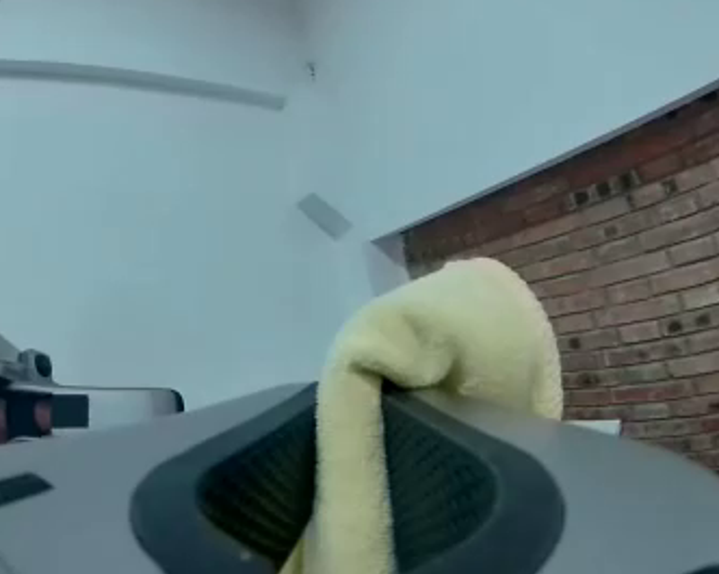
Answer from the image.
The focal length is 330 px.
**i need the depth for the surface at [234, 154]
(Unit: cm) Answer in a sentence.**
Measured from the camera, the surface at [234, 154] is 116.2 centimeters away.

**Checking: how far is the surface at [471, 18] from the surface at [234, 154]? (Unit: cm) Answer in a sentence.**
distance from the surface at [471, 18] to the surface at [234, 154] is roughly 98.9 centimeters

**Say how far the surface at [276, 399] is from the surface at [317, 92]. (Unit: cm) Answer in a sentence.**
The 3D distance between the surface at [276, 399] and the surface at [317, 92] comes to 164.7 centimeters.

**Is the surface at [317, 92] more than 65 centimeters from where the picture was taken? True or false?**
True

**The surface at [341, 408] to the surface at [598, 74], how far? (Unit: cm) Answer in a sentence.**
The real-world distance between the surface at [341, 408] and the surface at [598, 74] is approximately 95.4 centimeters.

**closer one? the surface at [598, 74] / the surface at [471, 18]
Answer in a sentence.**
Comparing how far the surface at [598, 74] and the surface at [471, 18] are from the camera, the nearer is the surface at [598, 74].

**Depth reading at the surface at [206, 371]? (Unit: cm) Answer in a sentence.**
Looking through the camera, the surface at [206, 371] is about 99.0 centimeters away.

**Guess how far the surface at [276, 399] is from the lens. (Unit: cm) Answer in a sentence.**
The camera sees the surface at [276, 399] at a depth of 9.8 centimeters.

